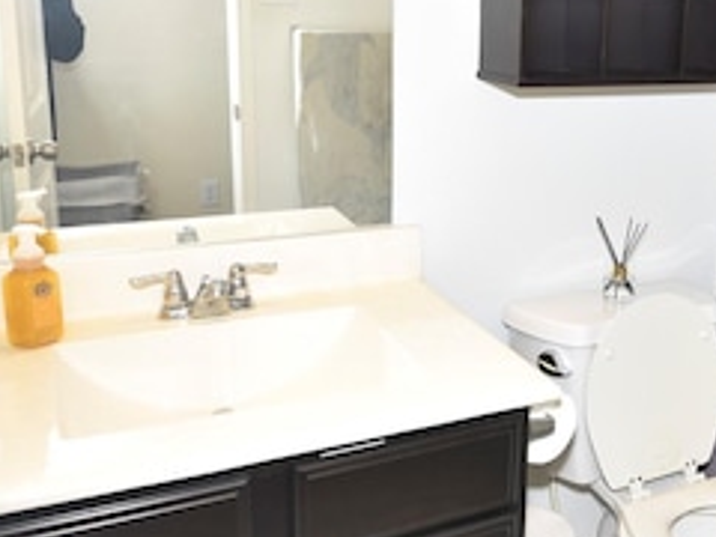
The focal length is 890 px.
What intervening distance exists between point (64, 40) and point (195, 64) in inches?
8.2

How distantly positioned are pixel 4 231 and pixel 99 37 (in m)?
0.37

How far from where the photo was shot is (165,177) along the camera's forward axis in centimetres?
167

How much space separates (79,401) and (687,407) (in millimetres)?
1210

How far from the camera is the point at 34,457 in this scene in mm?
1216

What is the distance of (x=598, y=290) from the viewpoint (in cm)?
201

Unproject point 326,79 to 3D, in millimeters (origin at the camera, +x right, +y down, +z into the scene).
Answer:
(-52, -365, 1719)

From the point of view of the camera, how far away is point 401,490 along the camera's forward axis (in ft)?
4.50

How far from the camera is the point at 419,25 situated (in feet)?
5.71

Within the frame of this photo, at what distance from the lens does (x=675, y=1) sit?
180cm

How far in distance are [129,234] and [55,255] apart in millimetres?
122

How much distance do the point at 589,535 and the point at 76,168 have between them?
1473mm

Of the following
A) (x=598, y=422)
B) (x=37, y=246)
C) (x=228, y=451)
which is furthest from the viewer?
(x=598, y=422)

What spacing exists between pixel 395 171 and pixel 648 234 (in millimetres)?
669

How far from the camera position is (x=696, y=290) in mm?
2002

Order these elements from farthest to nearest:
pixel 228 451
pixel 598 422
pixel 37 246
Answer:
1. pixel 598 422
2. pixel 37 246
3. pixel 228 451

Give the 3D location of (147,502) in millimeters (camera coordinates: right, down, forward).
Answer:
(-254, 293, 1233)

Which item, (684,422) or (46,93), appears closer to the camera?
(46,93)

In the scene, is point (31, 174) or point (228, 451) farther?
point (31, 174)

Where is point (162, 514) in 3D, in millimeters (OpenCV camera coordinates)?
(-238, 311, 1245)

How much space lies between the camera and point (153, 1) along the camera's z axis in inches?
61.7

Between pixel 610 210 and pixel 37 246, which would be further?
pixel 610 210

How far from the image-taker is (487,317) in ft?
6.47
